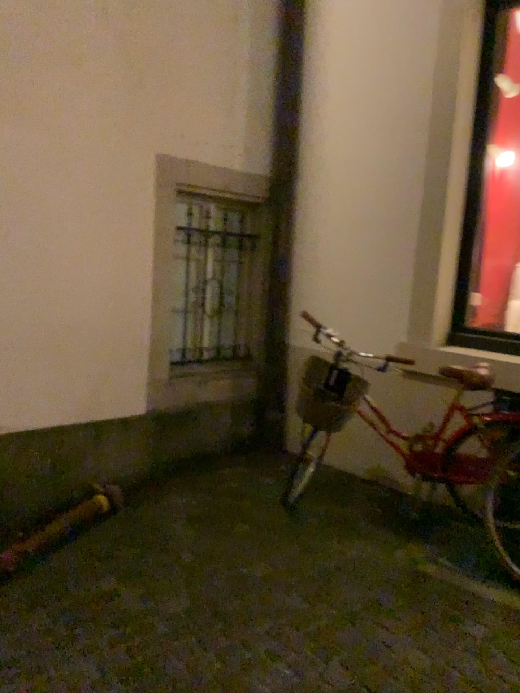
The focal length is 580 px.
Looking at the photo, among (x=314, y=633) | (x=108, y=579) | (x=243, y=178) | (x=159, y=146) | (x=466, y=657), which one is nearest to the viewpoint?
(x=466, y=657)

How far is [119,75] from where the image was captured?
3.19 metres

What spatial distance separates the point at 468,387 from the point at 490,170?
4.44 feet

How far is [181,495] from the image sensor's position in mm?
3473

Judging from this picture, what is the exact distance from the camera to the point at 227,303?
4.24m

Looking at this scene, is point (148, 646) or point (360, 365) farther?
point (360, 365)

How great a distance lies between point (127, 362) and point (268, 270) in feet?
4.14

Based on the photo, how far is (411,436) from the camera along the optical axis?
3203 millimetres

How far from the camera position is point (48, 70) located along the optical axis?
9.63ft

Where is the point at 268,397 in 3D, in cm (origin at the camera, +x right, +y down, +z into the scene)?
(7, 43, 419)

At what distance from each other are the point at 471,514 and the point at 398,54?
260 cm

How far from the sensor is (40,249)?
304 centimetres

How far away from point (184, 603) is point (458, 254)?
2.30 meters

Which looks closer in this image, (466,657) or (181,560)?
(466,657)

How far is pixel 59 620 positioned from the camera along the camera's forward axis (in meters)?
2.29

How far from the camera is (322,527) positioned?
9.82 ft

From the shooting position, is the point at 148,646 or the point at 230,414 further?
the point at 230,414

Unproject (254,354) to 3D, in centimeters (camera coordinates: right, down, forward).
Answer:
(-3, 11, 422)

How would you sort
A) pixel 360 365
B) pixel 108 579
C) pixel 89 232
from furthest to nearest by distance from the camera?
pixel 89 232, pixel 360 365, pixel 108 579

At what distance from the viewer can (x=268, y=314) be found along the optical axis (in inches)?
165

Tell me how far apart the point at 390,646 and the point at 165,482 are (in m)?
1.93

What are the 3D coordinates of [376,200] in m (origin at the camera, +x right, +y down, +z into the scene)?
(0.71, -0.84, 3.51)

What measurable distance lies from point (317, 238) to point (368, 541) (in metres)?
1.98
